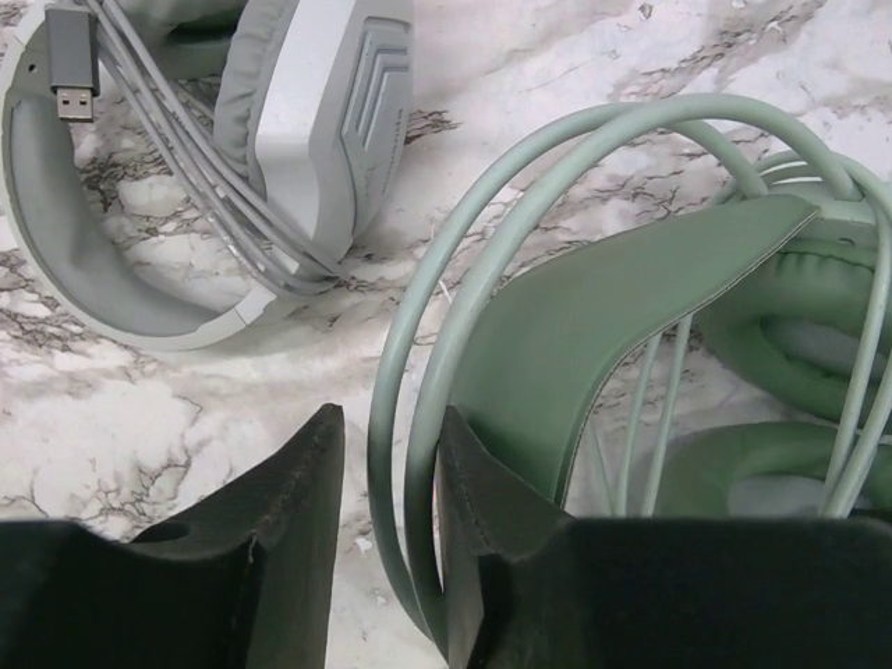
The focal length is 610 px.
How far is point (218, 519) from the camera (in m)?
0.078
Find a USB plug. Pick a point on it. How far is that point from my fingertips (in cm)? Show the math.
Where the fingertips would meet: pixel (388, 418), depth ~ 14.9 cm
USB plug: pixel (74, 114), depth ~ 23.0 cm
Forward = object depth - fingertip depth = 23.0 - 14.9 = 8.1 cm
Right of the fingertips ~ -12.5 cm
Down from the fingertips ~ -10.6 cm
Total distance = sqrt(forward**2 + right**2 + down**2) = sqrt(8.1**2 + (-12.5)**2 + (-10.6)**2) = 18.3 cm
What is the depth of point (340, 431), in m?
0.132
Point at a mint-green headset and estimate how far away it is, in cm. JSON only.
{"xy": [813, 265], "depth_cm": 19.3}
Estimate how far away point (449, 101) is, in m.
0.299
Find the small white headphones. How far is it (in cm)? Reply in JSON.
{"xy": [287, 170], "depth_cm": 22.0}
